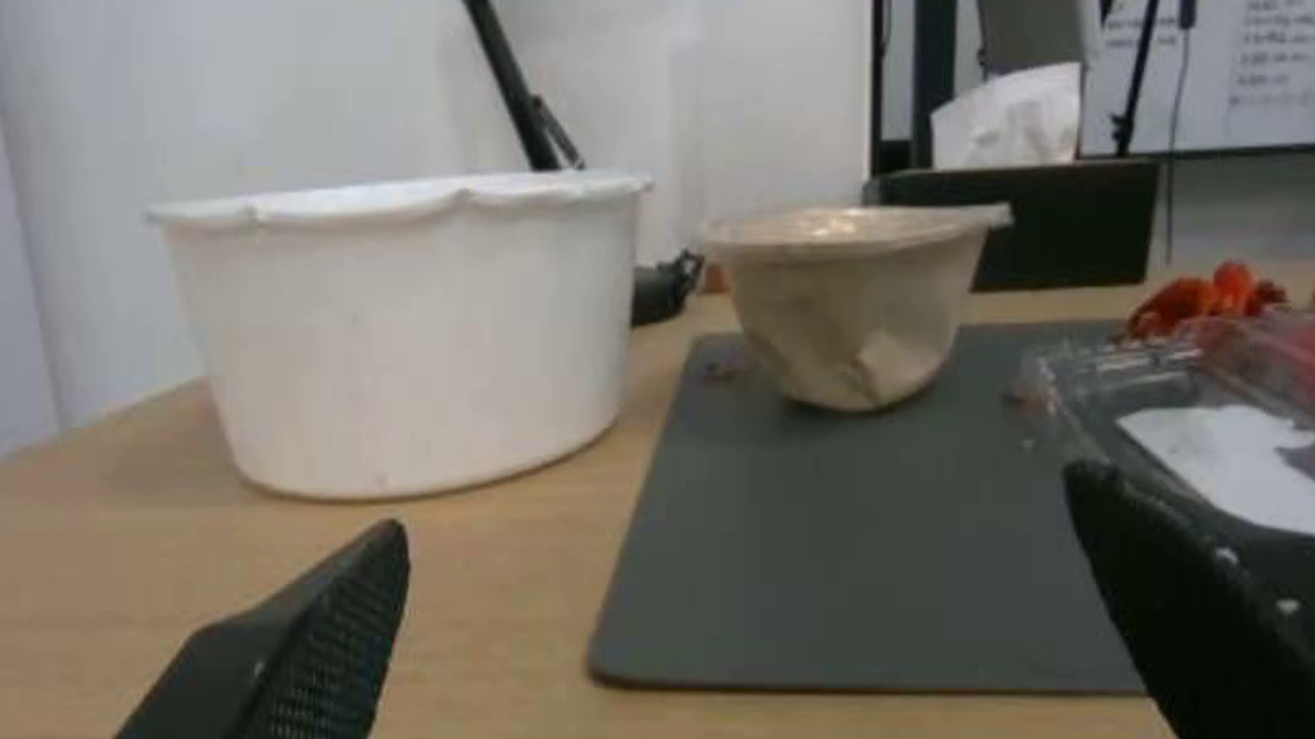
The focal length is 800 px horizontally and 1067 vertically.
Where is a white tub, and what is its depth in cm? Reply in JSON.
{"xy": [403, 327], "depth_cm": 30.1}
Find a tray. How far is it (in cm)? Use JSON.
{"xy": [1270, 426], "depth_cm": 30.6}
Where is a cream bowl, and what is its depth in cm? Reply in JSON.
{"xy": [855, 296], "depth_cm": 33.9}
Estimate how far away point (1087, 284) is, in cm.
67.4
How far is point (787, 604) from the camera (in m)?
0.232
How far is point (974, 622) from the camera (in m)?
0.216
